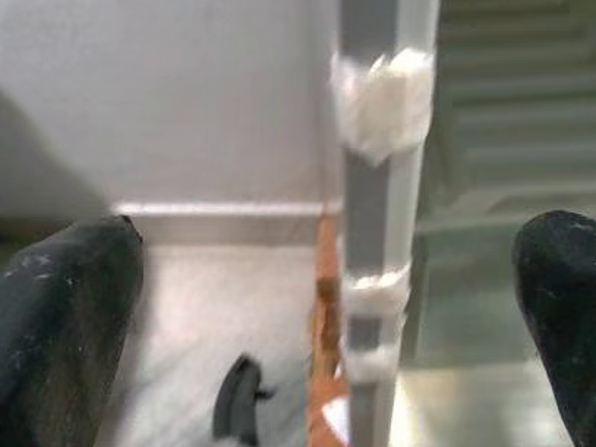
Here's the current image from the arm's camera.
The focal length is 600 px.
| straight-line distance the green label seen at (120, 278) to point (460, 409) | Green label not found. |
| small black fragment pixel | (237, 397) |
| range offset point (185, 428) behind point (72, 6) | 12.2 cm. |
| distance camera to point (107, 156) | 85.7 cm. |
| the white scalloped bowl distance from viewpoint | No white scalloped bowl visible. |
